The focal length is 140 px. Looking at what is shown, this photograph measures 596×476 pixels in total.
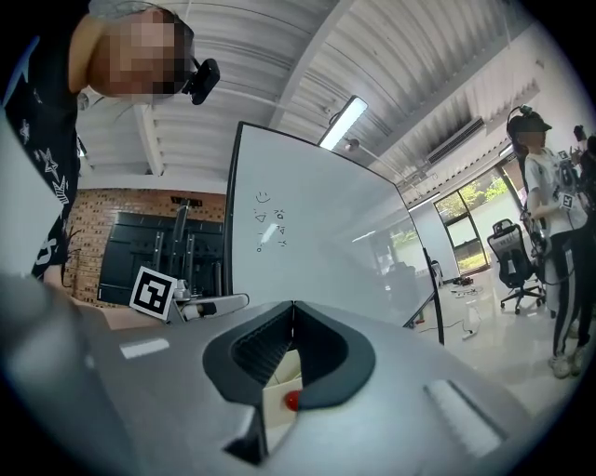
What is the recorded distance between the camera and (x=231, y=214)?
0.999 feet

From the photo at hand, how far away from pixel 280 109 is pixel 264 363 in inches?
63.38

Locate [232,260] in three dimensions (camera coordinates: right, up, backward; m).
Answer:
(-0.139, -0.054, -0.276)

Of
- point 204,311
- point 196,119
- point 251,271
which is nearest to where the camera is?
point 204,311

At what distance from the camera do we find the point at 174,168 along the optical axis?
1505mm

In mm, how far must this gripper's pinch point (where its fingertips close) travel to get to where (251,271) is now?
207

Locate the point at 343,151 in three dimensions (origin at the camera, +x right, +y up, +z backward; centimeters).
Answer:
(61.7, 116.9, -174.2)

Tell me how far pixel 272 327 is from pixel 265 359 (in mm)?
22

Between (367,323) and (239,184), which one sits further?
(239,184)

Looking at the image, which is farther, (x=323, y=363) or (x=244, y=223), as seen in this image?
(x=244, y=223)

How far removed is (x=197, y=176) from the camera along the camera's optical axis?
1749mm

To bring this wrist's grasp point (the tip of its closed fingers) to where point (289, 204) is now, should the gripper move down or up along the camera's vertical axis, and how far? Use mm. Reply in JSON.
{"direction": "up", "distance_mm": 143}

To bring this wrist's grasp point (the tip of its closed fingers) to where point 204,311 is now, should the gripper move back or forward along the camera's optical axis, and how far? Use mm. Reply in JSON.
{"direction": "forward", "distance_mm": 79}

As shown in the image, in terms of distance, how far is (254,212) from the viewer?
0.339 metres

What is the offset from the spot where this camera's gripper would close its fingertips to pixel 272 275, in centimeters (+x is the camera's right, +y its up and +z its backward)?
(-5.3, -4.0, -20.3)

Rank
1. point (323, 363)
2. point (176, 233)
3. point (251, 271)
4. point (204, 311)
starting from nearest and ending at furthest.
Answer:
point (323, 363), point (204, 311), point (251, 271), point (176, 233)

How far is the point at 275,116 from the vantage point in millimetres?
1127

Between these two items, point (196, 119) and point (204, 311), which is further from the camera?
point (196, 119)

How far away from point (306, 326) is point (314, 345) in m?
0.013

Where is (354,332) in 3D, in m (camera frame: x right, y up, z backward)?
(0.029, -0.050, -0.061)

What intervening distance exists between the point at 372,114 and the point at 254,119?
134.7 cm

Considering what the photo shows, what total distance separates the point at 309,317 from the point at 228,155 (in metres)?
2.071

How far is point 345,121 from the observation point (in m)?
1.045

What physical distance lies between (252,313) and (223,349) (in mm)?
36

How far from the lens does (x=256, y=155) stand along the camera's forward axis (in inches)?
15.91

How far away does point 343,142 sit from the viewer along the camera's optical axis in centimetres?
160.4

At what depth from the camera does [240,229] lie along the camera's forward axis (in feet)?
1.005
